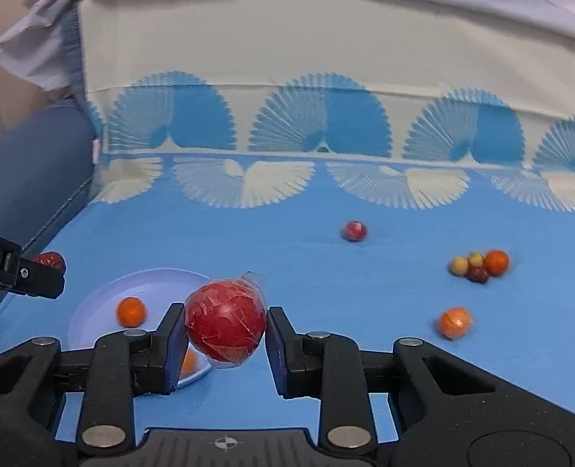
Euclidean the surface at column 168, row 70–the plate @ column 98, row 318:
51 cm
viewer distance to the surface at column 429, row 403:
7 cm
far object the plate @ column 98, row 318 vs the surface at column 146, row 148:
the surface at column 146, row 148
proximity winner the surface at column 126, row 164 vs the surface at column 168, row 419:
the surface at column 168, row 419
